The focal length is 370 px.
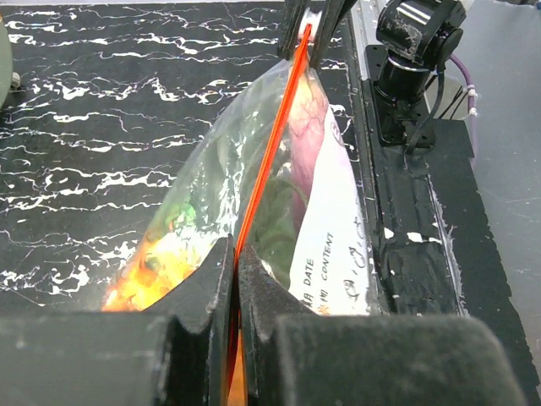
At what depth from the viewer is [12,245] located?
396 mm

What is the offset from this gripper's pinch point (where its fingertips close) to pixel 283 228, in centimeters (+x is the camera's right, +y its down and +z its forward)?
(2.0, -0.8, 1.9)

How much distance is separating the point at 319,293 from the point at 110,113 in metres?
0.458

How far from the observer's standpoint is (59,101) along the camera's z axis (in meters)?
0.520

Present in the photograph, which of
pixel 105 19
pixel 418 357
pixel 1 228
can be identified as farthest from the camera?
pixel 105 19

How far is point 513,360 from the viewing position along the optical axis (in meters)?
0.353

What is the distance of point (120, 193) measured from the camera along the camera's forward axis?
1.439 feet

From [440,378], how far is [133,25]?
0.714 m

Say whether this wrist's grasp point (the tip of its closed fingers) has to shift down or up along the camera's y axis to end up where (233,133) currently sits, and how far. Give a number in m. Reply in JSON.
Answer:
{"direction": "up", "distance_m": 0.057}

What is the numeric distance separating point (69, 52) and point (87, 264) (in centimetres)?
39.2

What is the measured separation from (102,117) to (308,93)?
407mm

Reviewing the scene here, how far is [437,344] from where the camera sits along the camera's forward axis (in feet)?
0.109

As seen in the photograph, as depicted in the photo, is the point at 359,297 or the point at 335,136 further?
the point at 335,136

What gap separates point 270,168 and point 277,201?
0.052 ft

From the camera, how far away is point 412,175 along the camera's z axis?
465 millimetres

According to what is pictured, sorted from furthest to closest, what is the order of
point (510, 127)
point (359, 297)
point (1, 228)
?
point (510, 127)
point (1, 228)
point (359, 297)

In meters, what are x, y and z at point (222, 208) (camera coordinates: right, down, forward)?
(-0.022, 0.002, 0.165)

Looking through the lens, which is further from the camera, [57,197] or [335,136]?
[57,197]

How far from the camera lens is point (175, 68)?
56.0cm

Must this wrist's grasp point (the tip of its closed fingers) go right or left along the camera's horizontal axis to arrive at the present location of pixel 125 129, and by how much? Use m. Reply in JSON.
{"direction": "left", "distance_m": 0.187}

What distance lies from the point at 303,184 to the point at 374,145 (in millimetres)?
336

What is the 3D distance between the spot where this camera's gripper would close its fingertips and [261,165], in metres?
0.042

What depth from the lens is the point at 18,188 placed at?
43.7 centimetres

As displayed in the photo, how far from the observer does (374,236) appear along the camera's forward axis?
0.423 m

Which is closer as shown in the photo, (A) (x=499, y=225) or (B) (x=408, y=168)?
(A) (x=499, y=225)

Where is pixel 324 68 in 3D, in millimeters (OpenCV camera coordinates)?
(81, -204, 565)

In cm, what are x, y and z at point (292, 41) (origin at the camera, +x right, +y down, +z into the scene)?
(1.1, -8.2, 18.7)
